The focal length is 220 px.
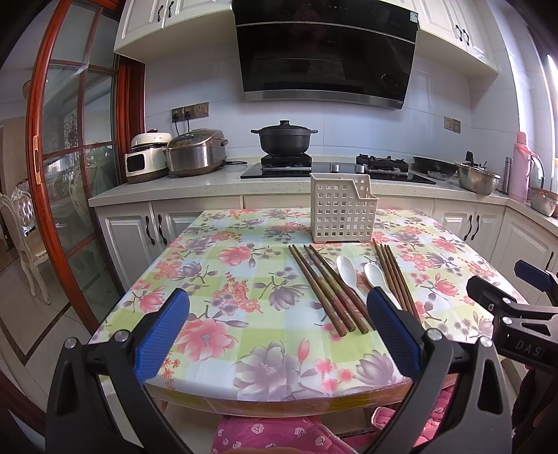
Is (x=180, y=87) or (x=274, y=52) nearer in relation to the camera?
(x=274, y=52)

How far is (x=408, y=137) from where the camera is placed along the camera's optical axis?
1.095 meters

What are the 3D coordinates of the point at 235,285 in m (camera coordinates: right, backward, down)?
(-0.072, -0.352, 0.095)

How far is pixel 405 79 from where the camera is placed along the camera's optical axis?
79.8 cm

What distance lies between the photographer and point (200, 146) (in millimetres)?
844

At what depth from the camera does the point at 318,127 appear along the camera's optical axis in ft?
3.693

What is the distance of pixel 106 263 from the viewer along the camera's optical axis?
1086 millimetres

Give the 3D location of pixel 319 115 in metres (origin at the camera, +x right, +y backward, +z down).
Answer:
(0.236, -1.095, -0.653)

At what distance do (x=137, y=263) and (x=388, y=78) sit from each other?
1590mm

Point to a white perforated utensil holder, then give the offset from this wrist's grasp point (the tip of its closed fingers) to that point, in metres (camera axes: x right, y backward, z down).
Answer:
(344, 213), offset (0.142, -0.318, -0.070)

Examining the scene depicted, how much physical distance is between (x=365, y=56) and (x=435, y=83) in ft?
2.183

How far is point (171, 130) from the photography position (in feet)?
3.776

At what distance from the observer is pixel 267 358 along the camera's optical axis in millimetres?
223

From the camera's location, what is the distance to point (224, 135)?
3.826 feet

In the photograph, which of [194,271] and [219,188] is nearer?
[194,271]

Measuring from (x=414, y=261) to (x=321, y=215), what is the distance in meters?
0.230

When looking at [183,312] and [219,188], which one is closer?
[183,312]

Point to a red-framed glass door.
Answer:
[70, 174]

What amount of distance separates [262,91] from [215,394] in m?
1.196
